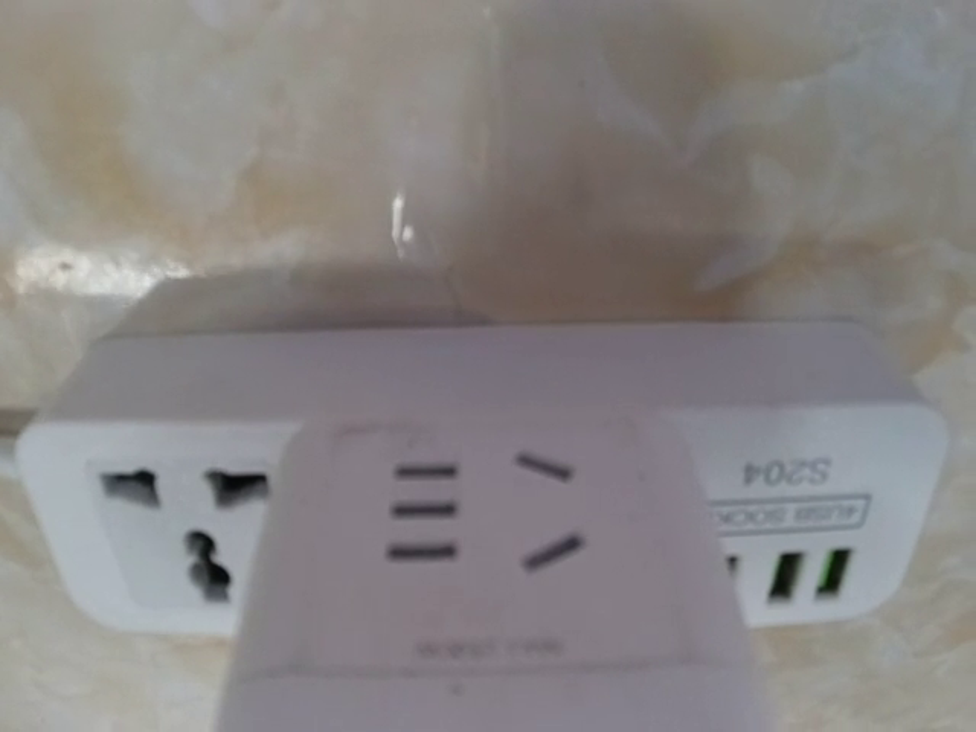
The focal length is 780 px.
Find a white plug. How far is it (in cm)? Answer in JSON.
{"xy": [479, 571], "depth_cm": 7.7}
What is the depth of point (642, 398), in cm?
11.8
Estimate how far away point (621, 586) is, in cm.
7.5
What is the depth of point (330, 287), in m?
0.135
